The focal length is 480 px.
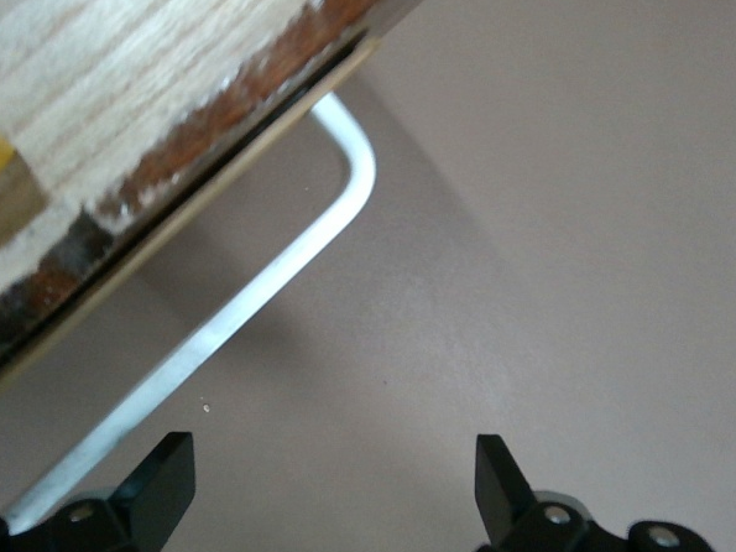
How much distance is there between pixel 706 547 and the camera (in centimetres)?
9.4

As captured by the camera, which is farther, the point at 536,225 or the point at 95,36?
the point at 536,225

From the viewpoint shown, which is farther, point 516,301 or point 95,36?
point 516,301

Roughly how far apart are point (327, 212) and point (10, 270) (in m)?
0.179

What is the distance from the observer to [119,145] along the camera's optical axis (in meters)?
0.121

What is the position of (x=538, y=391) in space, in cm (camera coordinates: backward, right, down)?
(-31.6, 11.3, 7.7)

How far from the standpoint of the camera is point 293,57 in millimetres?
123

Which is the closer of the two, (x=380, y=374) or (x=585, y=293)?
(x=380, y=374)

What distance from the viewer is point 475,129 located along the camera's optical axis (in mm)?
296

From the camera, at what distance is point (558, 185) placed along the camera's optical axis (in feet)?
1.017

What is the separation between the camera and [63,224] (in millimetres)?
117

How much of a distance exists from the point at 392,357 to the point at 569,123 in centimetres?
18.8

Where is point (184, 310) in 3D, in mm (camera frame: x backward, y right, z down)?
(-265, -102, 19)

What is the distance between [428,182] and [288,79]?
0.177 meters

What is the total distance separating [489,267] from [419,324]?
5.7cm

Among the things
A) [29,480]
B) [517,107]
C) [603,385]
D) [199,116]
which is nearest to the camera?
[199,116]

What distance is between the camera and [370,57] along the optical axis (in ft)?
0.912

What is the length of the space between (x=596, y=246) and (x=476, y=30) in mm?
159

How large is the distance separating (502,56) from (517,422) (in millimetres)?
234

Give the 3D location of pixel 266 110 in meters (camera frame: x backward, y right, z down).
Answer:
(-0.127, -0.027, -0.044)

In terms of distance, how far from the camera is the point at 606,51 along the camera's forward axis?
31.1cm

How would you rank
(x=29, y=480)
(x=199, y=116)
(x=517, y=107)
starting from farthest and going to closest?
(x=517, y=107), (x=29, y=480), (x=199, y=116)

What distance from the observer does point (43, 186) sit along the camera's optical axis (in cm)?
12.2
